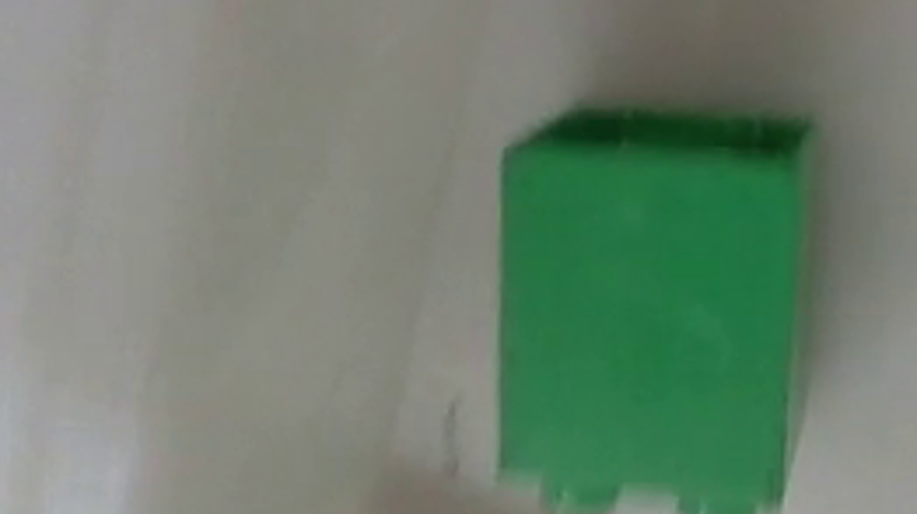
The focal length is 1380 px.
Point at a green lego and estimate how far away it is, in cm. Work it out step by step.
Location: (652, 309)
Endpoints: (498, 312), (799, 325)
Apparent size = √((799 - 498)² + (325 - 312)²) = 301 px
True size ≈ 3.2 cm
Depth = focal length · true size / apparent size = 1380 · 3.2 / 301 = 14.7 cm
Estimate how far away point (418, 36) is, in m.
0.149
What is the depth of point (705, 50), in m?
0.170
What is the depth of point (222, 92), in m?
0.107
